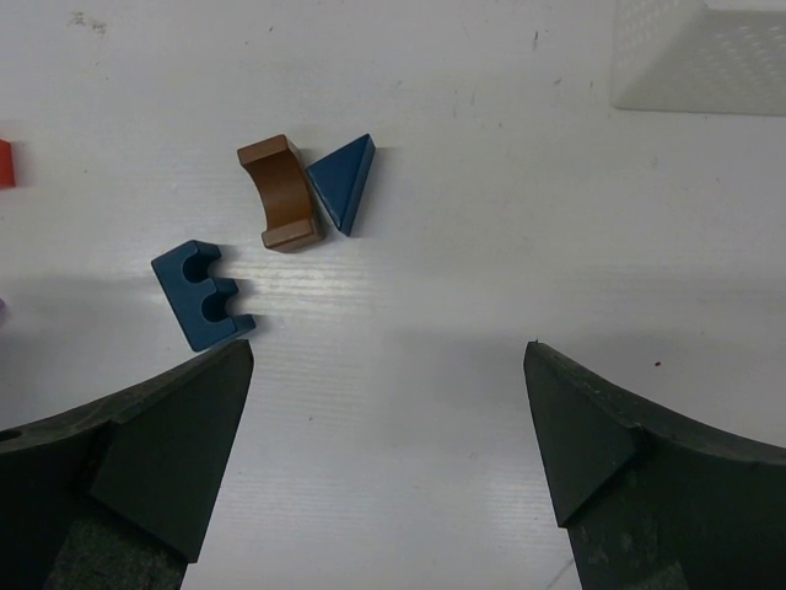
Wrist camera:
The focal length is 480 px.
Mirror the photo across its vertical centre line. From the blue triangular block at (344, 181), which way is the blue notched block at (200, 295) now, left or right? Right
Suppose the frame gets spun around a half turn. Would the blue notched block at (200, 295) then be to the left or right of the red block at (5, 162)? Left
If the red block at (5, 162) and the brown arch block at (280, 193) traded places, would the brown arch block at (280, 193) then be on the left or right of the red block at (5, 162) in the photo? Left
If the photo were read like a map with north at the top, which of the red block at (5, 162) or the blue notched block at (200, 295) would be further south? The blue notched block
